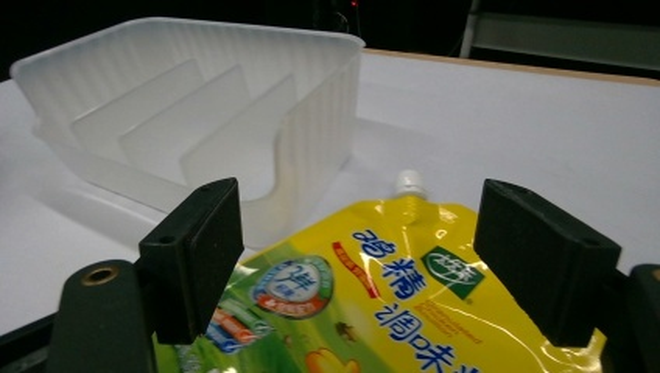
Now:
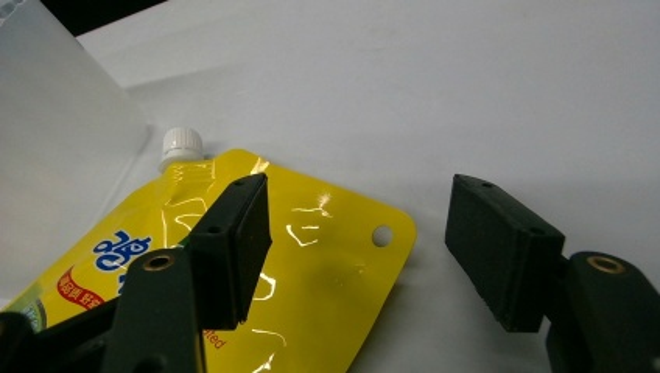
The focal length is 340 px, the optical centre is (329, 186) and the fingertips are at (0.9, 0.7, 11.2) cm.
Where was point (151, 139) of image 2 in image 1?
[350, 162]
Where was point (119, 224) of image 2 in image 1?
[363, 223]
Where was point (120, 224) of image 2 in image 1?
[365, 224]
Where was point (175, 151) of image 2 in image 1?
[415, 188]
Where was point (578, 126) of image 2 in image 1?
out of view
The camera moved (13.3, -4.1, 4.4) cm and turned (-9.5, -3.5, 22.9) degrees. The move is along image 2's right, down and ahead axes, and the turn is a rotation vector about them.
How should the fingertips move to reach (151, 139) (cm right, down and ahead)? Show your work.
In image 1: (350, 162)
Lens distortion: small
Corrected for the turn = (350, 162) rotated by (9.5, 3.5, -22.9) degrees = (349, 95)
Disparity in x = 349 - 151 = 198 px
Pixels from centre = 349 - 329 = 20 px
Depth = (focal length × move right - pixels from centre × move ahead) / disparity = (340 × 13.3 - 20 × 4.4) / 198 = (4522 - 88) / 198 = 4434 / 198 = 22.4 cm
Right of the camera = (x - centre x) × depth / focal length = (151 - 329) × 22.4 / 340 = -11.7 cm
Down from the camera = (y - centre y) × depth / focal length = (139 - 186) × 22.4 / 340 = -3.1 cm
Offset = (right, down, depth) - fingertips = (-11.7, -3.1, 22.4) - (0.9, 0.7, 11.2) = (-12.6, -3.8, 11.2) cm
Is that point where the fingertips would close? no
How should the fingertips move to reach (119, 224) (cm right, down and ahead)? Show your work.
In image 1: (363, 223)
Lens distortion: small
Corrected for the turn = (363, 223) rotated by (9.5, 3.5, -22.9) degrees = (384, 148)
Disparity in x = 384 - 119 = 265 px
Pixels from centre = 384 - 329 = 55 px
Depth = (focal length × move right - pixels from centre × move ahead) / disparity = (340 × 13.3 - 55 × 4.4) / 265 = (4522 - 242) / 265 = 4280 / 265 = 16.2 cm
Right of the camera = (x - centre x) × depth / focal length = (119 - 329) × 16.2 / 340 = -10.0 cm
Down from the camera = (y - centre y) × depth / focal length = (224 - 186) × 16.2 / 340 = 1.8 cm
Offset = (right, down, depth) - fingertips = (-10.0, 1.8, 16.2) - (0.9, 0.7, 11.2) = (-10.9, 1.1, 5.0) cm
Is that point where the fingertips would close? no
